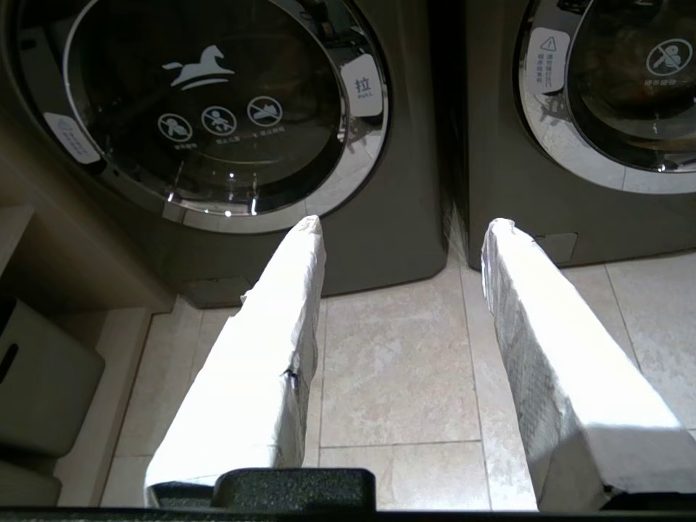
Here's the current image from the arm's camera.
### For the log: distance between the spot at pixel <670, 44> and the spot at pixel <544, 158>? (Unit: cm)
roughly 23.8 centimetres

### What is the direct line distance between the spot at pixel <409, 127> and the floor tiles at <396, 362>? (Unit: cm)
roughly 53.6 centimetres

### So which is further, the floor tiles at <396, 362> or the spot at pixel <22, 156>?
the floor tiles at <396, 362>

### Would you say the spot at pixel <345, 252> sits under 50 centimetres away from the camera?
no

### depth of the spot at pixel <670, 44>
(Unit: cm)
roughly 64.7 centimetres

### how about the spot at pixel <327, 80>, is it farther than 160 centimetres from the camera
no

